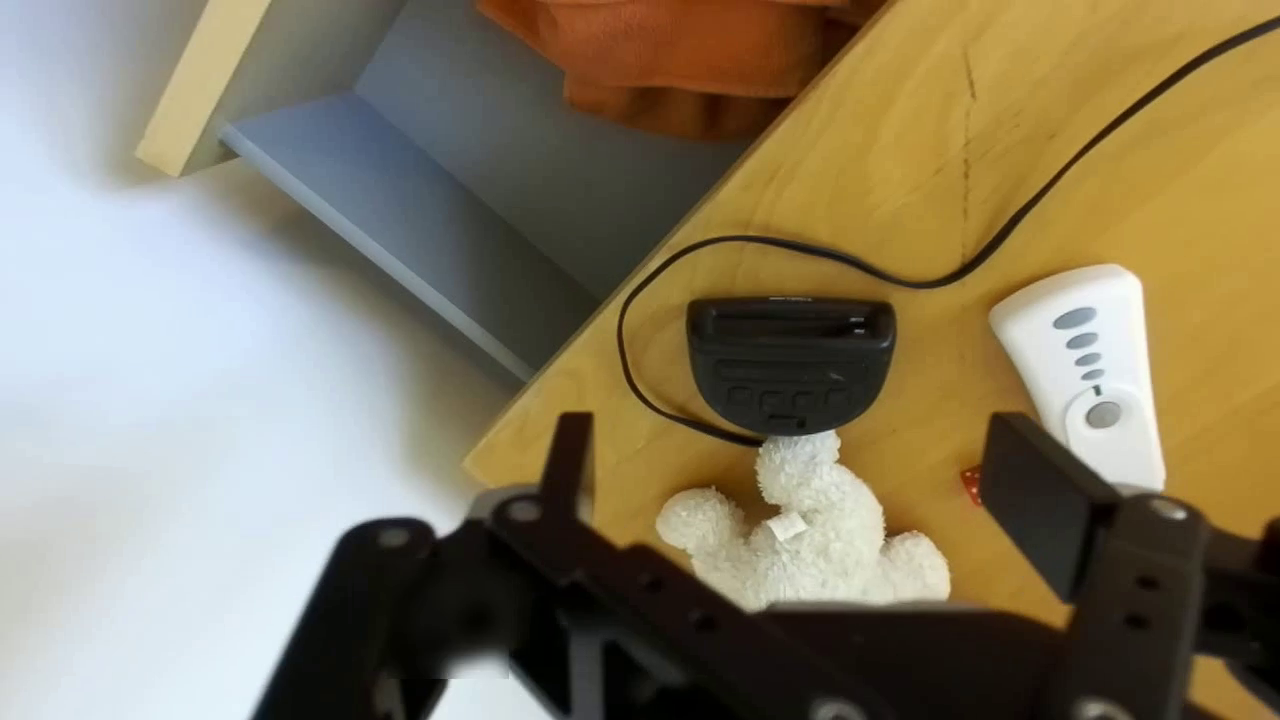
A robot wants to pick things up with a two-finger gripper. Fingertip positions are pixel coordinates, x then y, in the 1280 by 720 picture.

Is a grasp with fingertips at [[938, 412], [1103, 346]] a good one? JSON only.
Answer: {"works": false, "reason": "finger_hits_object"}

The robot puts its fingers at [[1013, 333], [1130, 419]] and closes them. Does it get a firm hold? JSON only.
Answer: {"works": false, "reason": "too_narrow"}

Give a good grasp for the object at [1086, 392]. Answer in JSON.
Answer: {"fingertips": [[999, 397], [1153, 358]]}

